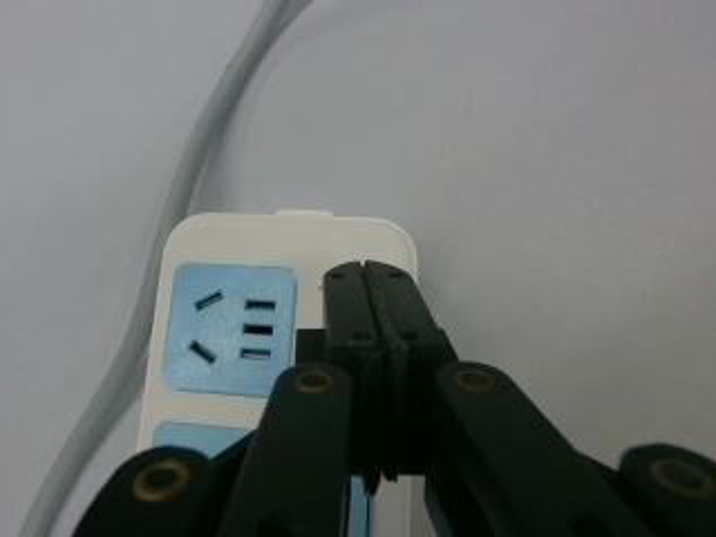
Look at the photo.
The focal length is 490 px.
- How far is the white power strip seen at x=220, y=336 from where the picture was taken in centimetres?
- It's 12.9 cm away.
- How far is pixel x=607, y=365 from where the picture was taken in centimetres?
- It's 15.3 cm away.
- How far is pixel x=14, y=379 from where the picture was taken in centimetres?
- It's 15.9 cm away.
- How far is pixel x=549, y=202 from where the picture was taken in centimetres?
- It's 16.5 cm away.
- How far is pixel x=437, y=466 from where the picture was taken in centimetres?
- It's 7.5 cm away.
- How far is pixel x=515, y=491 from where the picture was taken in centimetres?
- It's 5.3 cm away.
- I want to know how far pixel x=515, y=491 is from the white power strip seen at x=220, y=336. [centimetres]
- The distance is about 9.4 cm.
